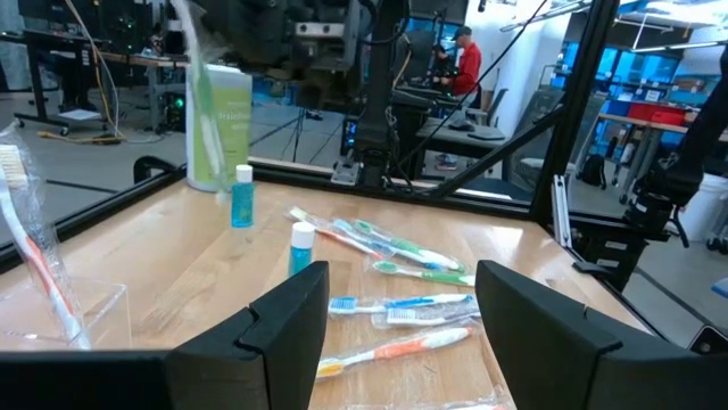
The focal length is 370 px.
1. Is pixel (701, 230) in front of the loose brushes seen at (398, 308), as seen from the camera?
No
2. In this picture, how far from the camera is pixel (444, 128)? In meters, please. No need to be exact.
1.4
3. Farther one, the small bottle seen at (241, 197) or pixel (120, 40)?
pixel (120, 40)
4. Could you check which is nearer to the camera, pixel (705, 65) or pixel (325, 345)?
pixel (325, 345)
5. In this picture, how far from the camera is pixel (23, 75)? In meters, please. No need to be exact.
4.0
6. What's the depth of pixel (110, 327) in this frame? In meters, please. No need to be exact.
0.3
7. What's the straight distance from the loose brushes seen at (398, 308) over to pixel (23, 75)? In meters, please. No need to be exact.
5.4
